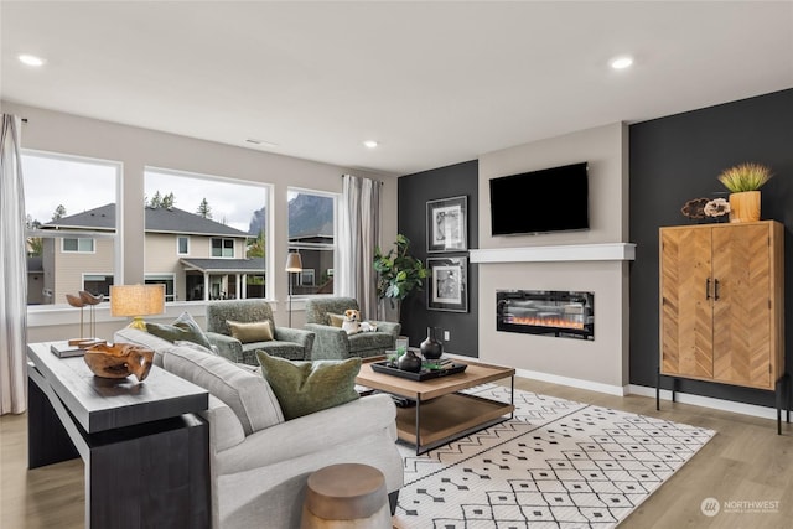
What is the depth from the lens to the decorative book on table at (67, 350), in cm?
255.5
